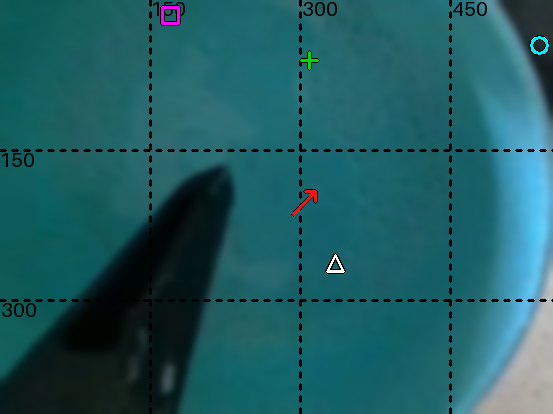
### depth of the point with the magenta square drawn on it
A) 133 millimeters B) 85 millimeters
A) 133 millimeters

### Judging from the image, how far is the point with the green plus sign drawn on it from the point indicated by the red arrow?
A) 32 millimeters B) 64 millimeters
A) 32 millimeters

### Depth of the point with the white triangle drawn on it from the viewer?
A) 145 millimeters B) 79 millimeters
A) 145 millimeters

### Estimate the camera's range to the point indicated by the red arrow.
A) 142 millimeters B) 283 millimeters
A) 142 millimeters

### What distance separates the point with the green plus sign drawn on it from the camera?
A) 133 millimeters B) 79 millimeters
A) 133 millimeters

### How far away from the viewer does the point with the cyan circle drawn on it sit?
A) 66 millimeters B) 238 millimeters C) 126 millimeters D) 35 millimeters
C) 126 millimeters

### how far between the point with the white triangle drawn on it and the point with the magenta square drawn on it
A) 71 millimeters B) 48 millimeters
A) 71 millimeters

